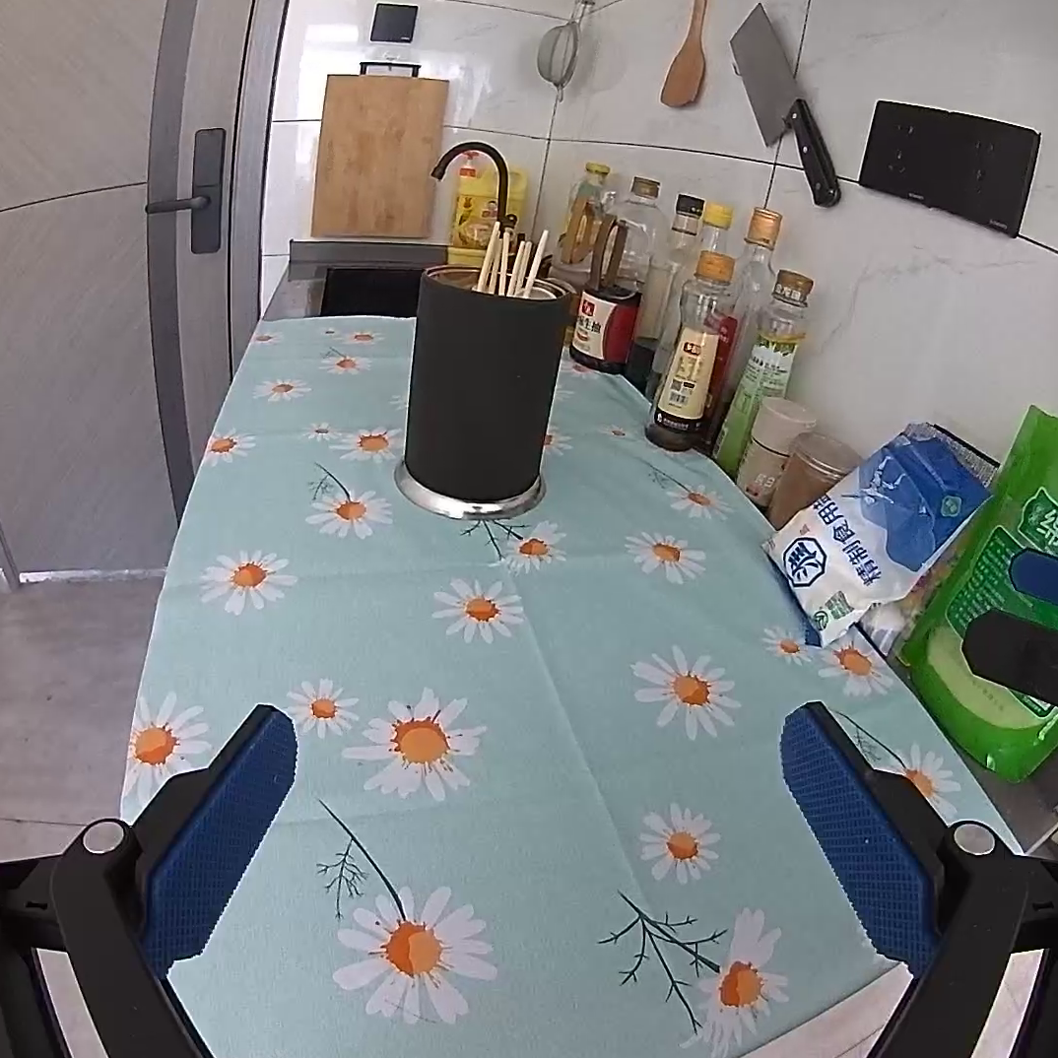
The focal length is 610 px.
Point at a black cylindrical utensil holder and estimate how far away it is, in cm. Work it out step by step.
Location: (487, 394)
Opposite edges: (411, 385), (550, 404)
Size in the image = sqrt((550 - 411)**2 + (404 - 385)**2) = 140 px
Actual size ~ 9.9 cm
Distance = focal length * actual size / size in the image = 610 * 9.9 / 140 = 43.1 cm
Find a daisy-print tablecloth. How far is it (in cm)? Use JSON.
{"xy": [541, 670], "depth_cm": 33.4}
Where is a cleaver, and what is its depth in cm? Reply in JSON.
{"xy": [787, 105], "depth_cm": 46.7}
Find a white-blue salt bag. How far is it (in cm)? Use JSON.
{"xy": [875, 534], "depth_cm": 39.9}
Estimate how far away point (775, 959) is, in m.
0.206
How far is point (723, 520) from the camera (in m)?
0.500
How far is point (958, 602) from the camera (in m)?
0.342
